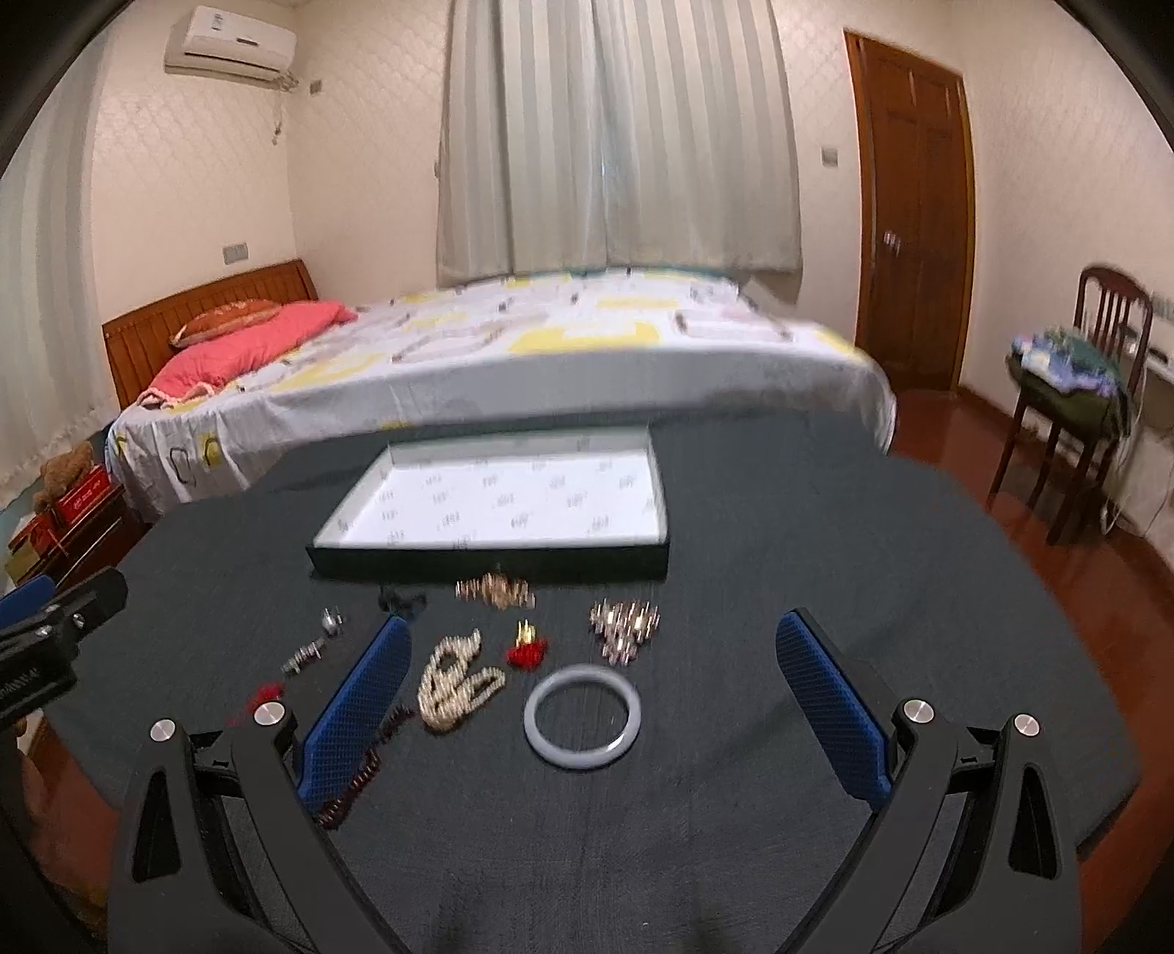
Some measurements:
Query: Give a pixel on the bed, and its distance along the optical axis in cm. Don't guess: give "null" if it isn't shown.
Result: column 513, row 352, 69.9 cm
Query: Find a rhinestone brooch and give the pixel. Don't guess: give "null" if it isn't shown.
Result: column 624, row 624
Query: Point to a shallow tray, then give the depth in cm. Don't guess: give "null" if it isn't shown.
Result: column 483, row 551, 33.9 cm
